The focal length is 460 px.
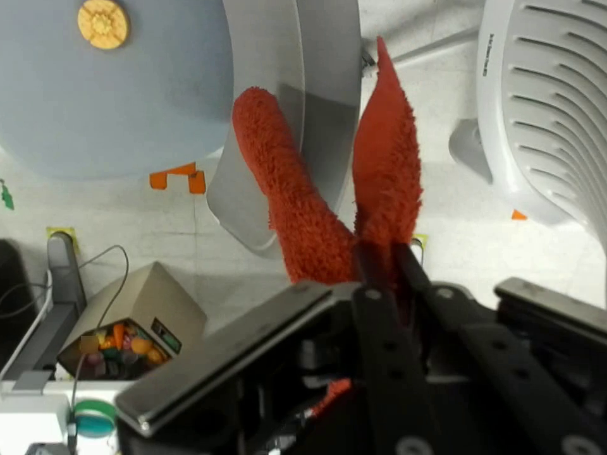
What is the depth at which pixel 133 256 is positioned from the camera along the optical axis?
56.37 inches

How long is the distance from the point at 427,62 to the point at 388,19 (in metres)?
0.147

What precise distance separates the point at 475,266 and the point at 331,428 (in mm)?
1526

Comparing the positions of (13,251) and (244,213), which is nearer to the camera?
(244,213)

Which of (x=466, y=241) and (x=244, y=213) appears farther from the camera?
(x=466, y=241)

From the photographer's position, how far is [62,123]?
2.542 feet

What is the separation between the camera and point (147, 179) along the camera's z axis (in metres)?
1.311

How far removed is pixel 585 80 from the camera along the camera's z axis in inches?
19.24

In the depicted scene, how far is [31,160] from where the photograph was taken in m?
0.804

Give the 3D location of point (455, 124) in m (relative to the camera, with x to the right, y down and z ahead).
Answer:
(0.416, -0.282, 1.268)

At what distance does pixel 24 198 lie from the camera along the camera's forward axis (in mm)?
1329

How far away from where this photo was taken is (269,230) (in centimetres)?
44.3

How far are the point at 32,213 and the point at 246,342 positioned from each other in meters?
1.472

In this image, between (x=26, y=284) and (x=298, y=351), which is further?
(x=26, y=284)

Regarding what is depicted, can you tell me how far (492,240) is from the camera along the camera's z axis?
1452 millimetres

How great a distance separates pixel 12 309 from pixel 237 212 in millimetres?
1173

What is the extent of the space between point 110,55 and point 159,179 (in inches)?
23.86

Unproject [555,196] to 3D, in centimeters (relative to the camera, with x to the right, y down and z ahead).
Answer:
(35.3, -4.4, 64.9)

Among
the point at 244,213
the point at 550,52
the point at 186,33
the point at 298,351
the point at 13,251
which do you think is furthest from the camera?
the point at 13,251

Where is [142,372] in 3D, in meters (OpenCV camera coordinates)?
(-0.476, 0.430, 1.376)

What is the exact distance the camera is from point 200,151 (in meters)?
0.811

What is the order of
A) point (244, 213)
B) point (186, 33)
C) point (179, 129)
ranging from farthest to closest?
point (179, 129) > point (186, 33) > point (244, 213)

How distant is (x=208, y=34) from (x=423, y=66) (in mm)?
655
